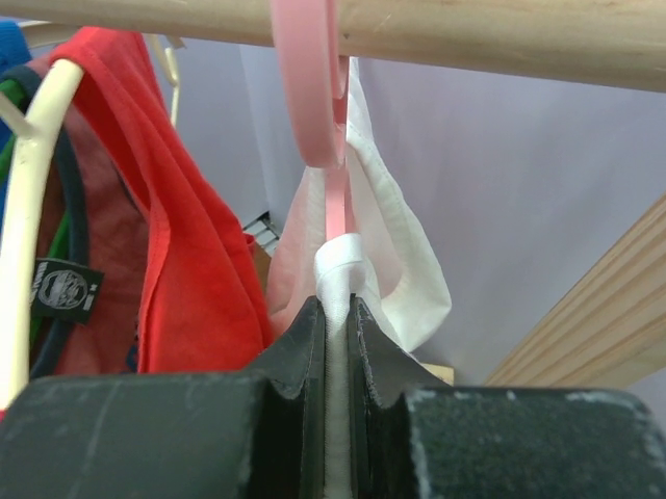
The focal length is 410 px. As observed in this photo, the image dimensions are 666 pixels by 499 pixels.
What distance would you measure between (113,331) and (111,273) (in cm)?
4.4

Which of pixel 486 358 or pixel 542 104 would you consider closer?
pixel 542 104

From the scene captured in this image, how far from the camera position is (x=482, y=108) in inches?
11.73

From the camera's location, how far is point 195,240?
27.1 cm

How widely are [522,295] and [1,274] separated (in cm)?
36.6

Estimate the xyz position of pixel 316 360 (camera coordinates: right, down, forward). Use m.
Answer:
(-0.005, 0.023, 0.089)

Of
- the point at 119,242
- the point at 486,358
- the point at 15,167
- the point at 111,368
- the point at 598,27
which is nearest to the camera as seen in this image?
the point at 598,27

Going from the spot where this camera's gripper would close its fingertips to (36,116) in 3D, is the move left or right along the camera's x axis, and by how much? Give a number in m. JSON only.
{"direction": "left", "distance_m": 0.112}

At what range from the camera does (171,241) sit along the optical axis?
0.255 m

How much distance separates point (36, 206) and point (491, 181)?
298 mm

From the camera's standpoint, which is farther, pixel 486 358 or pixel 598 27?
pixel 486 358

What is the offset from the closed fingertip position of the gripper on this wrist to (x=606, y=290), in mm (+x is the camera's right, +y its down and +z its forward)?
(112, -3, 20)

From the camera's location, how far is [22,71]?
0.237 metres

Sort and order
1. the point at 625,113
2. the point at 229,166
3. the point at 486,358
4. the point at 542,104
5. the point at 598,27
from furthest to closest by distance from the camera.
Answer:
the point at 229,166 > the point at 486,358 > the point at 542,104 > the point at 625,113 > the point at 598,27

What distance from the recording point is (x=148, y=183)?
0.754ft

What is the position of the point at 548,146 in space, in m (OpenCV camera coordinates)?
(0.140, -0.074, 0.274)

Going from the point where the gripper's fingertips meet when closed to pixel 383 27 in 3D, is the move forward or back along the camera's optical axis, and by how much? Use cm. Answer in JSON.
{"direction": "back", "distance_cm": 7.0}

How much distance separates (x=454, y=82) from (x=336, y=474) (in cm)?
29.0

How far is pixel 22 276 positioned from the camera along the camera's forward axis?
13.3 cm

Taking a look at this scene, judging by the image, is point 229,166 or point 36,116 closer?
point 36,116

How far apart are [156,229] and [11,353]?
0.134 metres

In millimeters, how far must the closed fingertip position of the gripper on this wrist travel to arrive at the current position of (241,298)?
199

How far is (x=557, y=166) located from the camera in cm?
27.7

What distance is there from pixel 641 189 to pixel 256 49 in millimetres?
442

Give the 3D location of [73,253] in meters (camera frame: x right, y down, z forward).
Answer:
(-0.183, -0.002, 0.277)

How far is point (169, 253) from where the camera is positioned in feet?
0.831

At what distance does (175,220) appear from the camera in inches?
10.01
